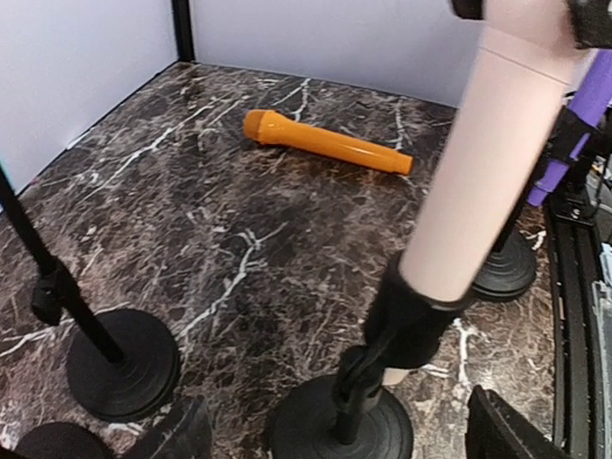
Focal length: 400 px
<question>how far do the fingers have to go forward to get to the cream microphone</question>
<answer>52 mm</answer>
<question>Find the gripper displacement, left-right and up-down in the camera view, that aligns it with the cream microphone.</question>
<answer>Right 57 mm, up 85 mm</answer>
